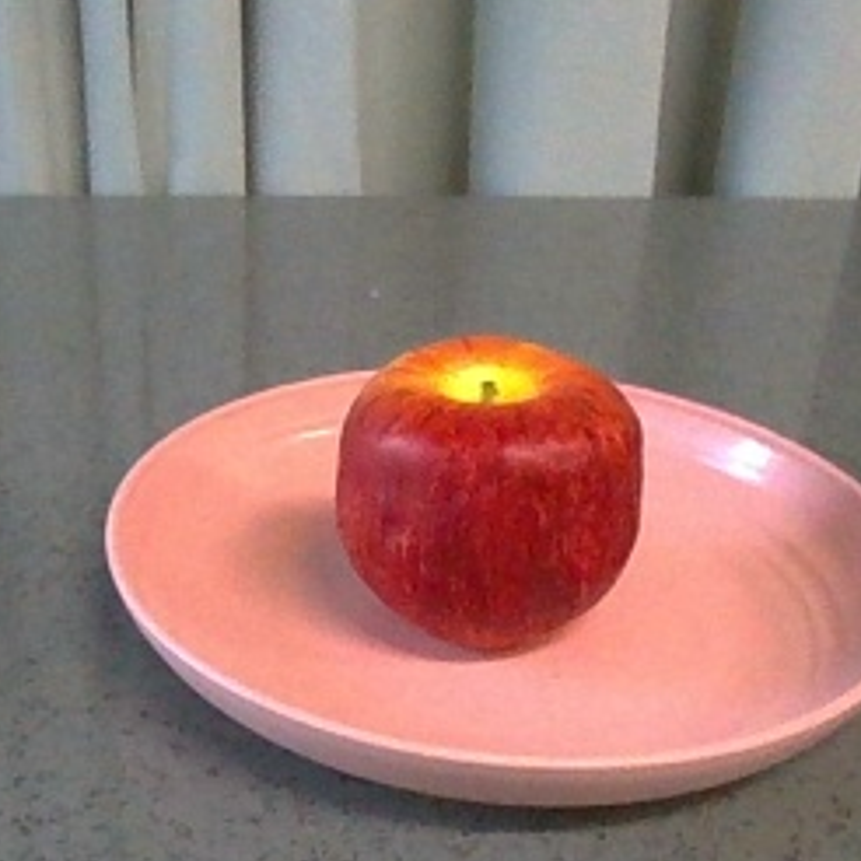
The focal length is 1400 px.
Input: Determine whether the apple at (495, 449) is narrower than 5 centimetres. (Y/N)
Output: N
